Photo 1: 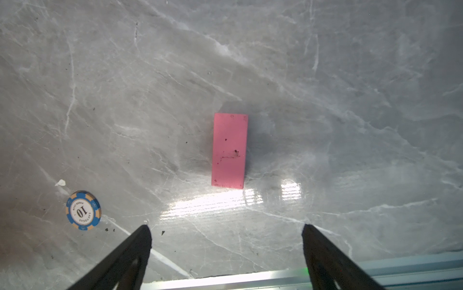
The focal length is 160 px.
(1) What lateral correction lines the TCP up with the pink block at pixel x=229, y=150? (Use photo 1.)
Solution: Right by 4 mm
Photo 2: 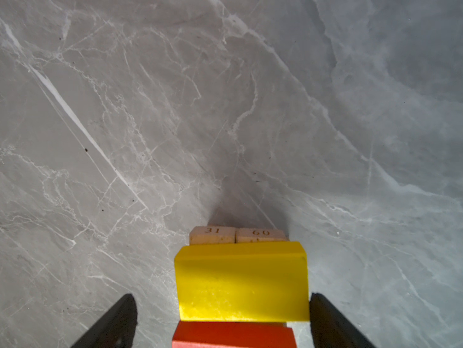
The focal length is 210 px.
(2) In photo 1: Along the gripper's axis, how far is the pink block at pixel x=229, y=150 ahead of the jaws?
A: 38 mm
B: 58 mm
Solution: B
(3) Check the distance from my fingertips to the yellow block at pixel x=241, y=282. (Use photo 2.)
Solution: 13 mm
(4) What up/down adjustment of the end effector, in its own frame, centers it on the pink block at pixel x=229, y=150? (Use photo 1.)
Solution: Up by 18 mm
